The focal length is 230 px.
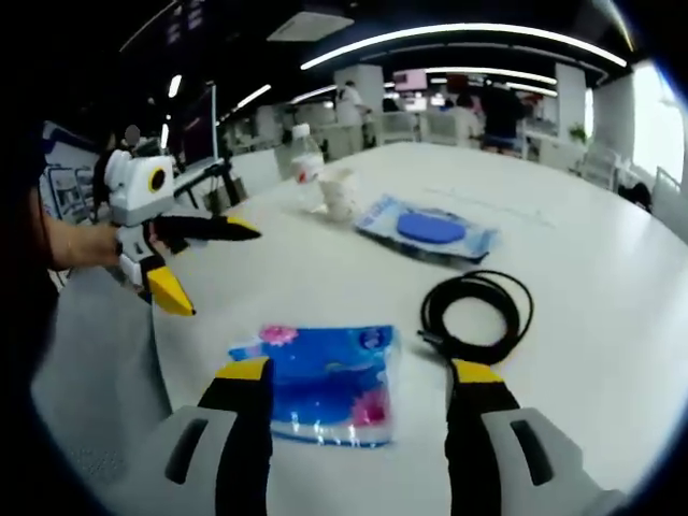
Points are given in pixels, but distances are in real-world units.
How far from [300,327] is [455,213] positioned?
31.4cm

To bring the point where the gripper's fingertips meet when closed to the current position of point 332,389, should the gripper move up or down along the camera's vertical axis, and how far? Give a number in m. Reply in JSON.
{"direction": "down", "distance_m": 0.038}

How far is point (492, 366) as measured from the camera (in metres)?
0.154

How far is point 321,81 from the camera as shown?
3.998 m

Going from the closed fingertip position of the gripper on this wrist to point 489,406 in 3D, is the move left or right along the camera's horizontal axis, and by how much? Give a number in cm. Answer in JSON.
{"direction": "right", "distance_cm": 3.8}

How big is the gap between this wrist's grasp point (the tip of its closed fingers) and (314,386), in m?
0.058

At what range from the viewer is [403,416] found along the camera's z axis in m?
0.139

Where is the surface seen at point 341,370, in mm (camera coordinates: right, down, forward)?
(-9, 75, 145)

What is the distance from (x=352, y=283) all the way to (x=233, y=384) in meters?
0.197

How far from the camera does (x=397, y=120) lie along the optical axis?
2.627m

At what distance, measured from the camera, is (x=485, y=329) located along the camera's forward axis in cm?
18.5

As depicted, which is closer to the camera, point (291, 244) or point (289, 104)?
point (291, 244)

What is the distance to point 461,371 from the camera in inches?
3.37

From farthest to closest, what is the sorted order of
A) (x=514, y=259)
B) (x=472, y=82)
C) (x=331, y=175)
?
(x=472, y=82)
(x=331, y=175)
(x=514, y=259)

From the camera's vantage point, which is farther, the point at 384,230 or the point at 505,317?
the point at 384,230

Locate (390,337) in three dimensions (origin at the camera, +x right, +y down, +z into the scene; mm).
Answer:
(30, 63, 183)

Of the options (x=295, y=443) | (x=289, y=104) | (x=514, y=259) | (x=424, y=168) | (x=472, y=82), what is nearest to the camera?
(x=295, y=443)

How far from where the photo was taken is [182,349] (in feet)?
0.677

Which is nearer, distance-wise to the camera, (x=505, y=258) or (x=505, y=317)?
(x=505, y=317)

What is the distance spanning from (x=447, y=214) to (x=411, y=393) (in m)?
0.294

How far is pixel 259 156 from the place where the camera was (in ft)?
5.966

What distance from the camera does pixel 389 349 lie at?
179 mm

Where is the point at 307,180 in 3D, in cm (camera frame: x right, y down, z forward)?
(-8.6, -15.2, 40.0)

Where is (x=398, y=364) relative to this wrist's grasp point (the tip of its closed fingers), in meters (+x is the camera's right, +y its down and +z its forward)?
(0.025, 0.031, 0.048)

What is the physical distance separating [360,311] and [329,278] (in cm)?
6.7

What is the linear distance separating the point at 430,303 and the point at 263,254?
0.866 ft

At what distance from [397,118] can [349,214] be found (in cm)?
295.3
